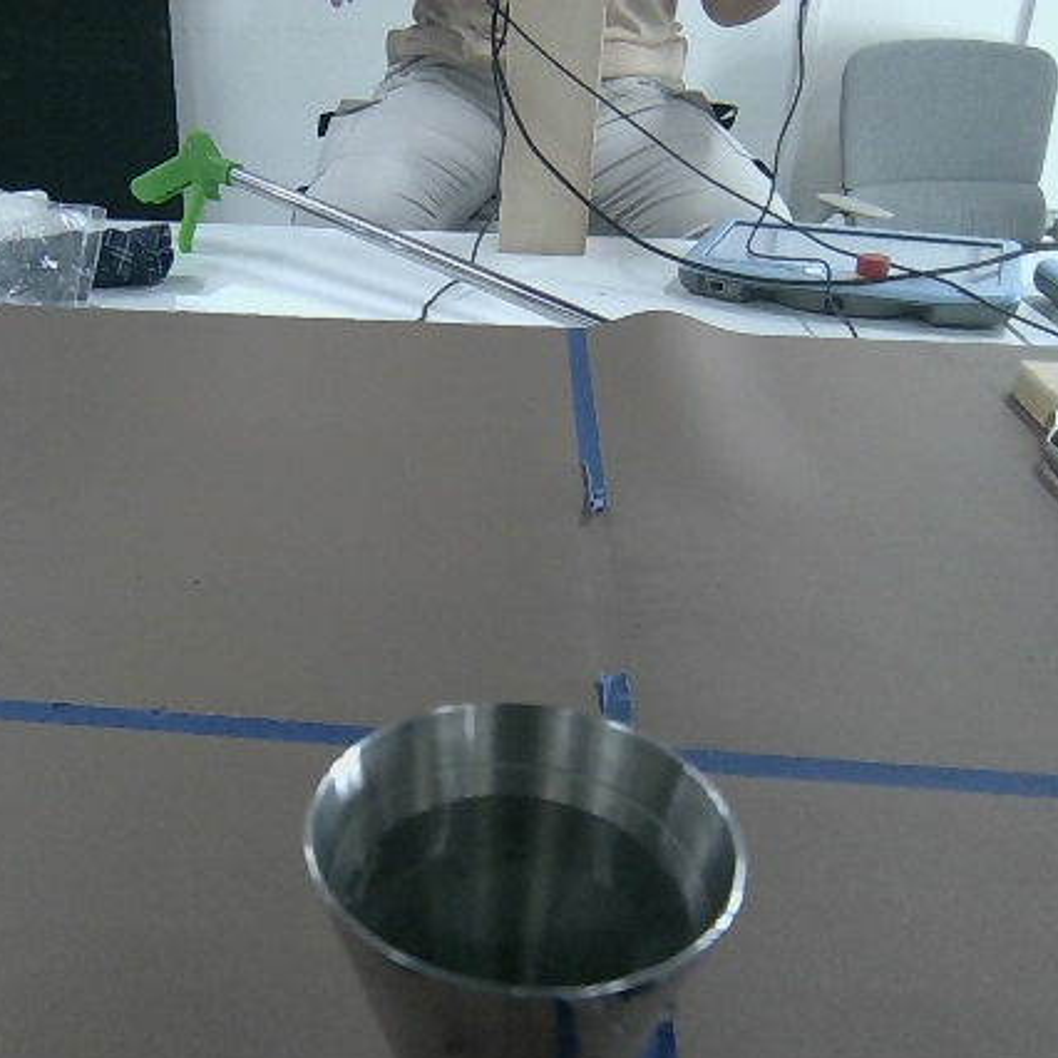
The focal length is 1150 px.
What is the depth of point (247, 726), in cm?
33.7
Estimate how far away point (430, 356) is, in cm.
62.6
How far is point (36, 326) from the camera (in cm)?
66.8
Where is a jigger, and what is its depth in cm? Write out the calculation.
Pixel: (522, 868)
Opposite edges: (368, 998), (738, 835)
Size in pixels = √((738 − 368)² + (998 − 835)²) = 404 px
Actual size ≈ 4.6 cm
Depth = focal length × actual size / size in pixels = 1150 × 4.6 / 404 = 13.1 cm
